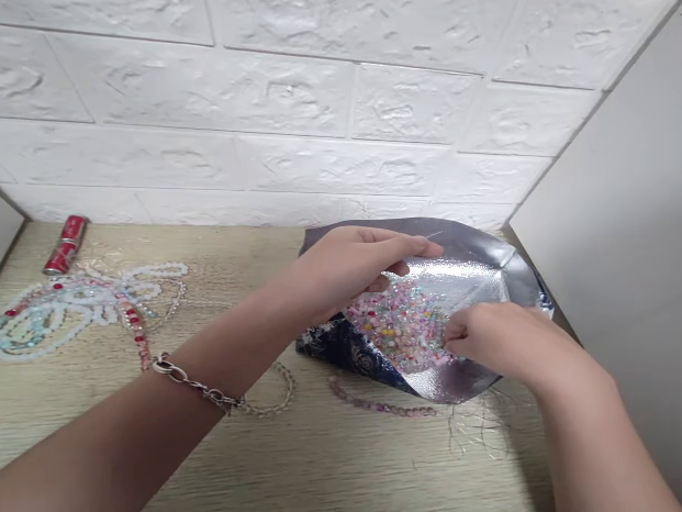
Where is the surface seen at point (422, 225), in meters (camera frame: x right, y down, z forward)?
(0.076, -0.038, 0.327)

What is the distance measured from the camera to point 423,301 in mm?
337

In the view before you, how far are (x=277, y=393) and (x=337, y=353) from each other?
0.059m

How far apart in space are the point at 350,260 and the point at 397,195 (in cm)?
22.3

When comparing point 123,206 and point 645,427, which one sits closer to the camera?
point 645,427

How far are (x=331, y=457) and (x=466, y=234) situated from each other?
0.269m

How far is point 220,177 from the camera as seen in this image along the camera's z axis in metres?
0.356

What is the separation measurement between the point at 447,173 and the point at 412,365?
256 millimetres

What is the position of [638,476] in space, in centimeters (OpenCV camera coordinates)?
(15.7, 15.4, 15.9)

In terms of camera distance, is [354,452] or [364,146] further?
[364,146]

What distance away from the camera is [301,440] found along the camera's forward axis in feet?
0.760

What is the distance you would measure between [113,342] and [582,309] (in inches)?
15.77

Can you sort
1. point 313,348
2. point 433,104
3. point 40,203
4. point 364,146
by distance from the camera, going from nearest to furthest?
point 313,348, point 433,104, point 364,146, point 40,203

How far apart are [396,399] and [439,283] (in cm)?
15.8

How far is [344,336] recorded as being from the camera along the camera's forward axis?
25.3 cm

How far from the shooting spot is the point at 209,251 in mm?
373

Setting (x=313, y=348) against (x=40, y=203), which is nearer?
(x=313, y=348)

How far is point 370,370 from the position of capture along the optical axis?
0.244m

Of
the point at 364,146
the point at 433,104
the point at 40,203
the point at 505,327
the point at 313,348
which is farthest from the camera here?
the point at 40,203

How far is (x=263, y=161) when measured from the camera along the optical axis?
343 millimetres

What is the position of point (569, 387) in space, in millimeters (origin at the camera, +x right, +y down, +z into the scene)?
(128, 98, 179)

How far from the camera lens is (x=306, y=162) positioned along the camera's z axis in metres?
0.345

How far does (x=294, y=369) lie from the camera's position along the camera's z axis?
27.2 centimetres
